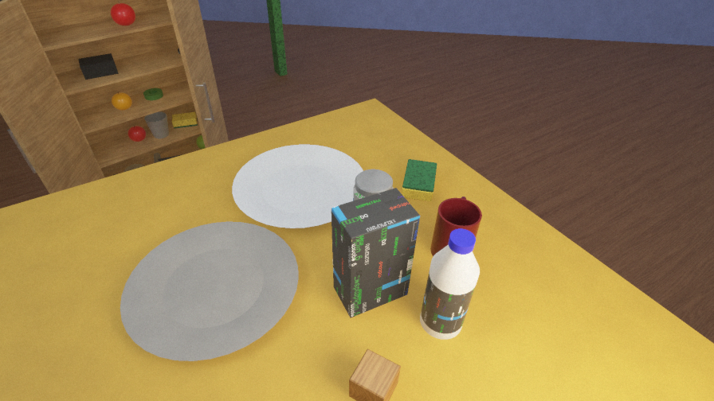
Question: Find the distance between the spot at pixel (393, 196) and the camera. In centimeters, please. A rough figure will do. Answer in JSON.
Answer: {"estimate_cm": 56}

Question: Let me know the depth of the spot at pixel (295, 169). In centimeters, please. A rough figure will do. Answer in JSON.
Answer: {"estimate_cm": 87}

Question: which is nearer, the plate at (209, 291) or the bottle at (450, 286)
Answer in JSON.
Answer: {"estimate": "bottle"}

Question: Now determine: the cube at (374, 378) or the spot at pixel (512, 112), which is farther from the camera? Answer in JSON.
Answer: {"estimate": "spot at pixel (512, 112)"}

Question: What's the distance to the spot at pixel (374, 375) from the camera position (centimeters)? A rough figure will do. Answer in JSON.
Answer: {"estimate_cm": 50}

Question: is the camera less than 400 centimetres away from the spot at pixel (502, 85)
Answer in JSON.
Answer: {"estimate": true}

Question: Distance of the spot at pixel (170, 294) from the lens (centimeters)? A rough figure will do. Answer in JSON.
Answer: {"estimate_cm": 63}

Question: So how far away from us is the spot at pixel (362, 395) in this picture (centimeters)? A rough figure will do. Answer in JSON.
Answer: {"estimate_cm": 50}

